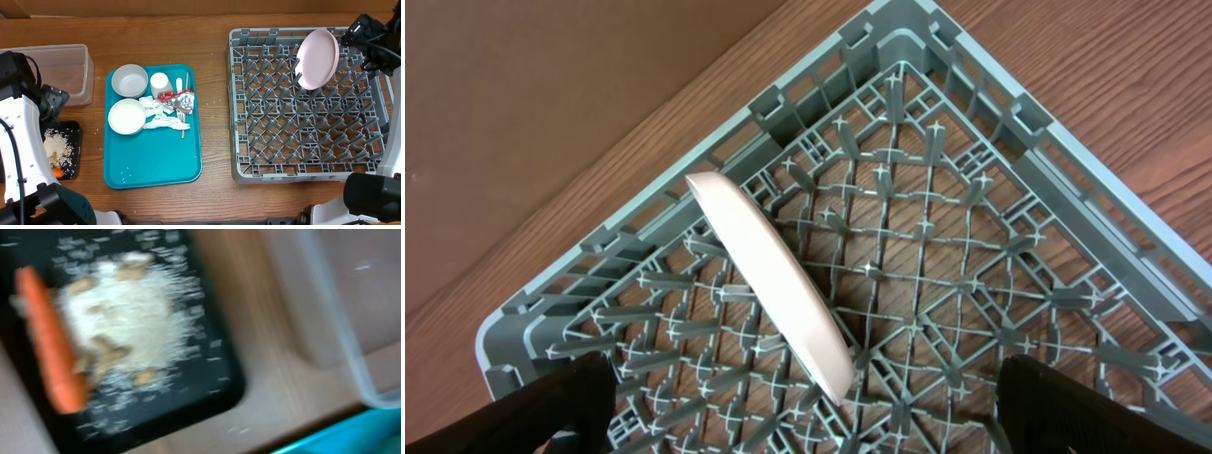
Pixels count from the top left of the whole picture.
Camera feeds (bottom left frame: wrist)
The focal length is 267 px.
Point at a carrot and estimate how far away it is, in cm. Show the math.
Location: (50, 351)
Edges: (23, 267), (75, 413)
Size in the image = sqrt((75 - 23)^2 + (413 - 267)^2) = 155 px
Actual size ≈ 13.7 cm
Depth = focal length * actual size / size in the image = 267 * 13.7 / 155 = 23.6 cm
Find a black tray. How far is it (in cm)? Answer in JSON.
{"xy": [213, 392], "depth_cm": 27.0}
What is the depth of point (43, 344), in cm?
23.5
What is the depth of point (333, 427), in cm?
26.9
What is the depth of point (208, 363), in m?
0.266
